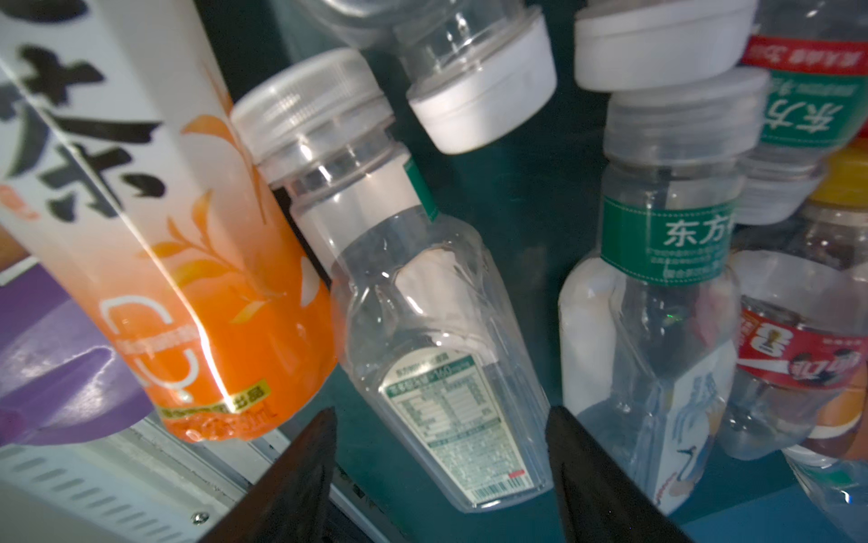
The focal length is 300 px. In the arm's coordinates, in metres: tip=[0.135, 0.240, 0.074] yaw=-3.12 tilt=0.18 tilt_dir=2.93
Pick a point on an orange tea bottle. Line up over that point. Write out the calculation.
Orange tea bottle: at (154, 245)
Spot straight below the gripper: (430, 416)
Error right in the picture ≈ -0.060 m
Error up in the picture ≈ 0.058 m
Picture right, in the arm's axes = (cos(yaw), sin(yaw)) = (cos(-3.12), sin(-3.12)) = (-1.000, -0.022)
Picture up, in the arm's axes = (-sin(yaw), cos(yaw)) = (0.022, -1.000)
Move = error right × picture right + error up × picture up = -0.060 × (-1.000, -0.022) + 0.058 × (0.022, -1.000) = (0.061, -0.057) m
Goal = tip + move = (0.135, 0.240) + (0.061, -0.057) = (0.196, 0.183) m
Length of the move = √(0.061² + (-0.057)²) = 0.083 m
Lined up before the move (within 0.02 m)? 0.083 ≥ 0.02, so no
